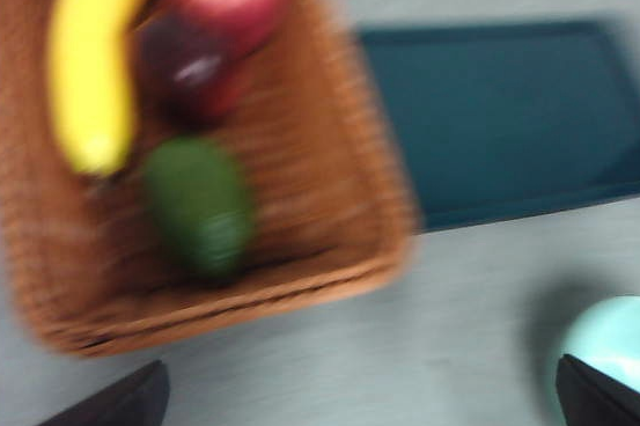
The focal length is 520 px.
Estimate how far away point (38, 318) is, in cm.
22.6
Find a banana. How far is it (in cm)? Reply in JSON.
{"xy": [92, 65], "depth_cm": 28.6}
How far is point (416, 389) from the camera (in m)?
0.32
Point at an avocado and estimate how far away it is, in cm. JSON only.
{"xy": [200, 205], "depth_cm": 27.1}
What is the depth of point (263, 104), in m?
0.34
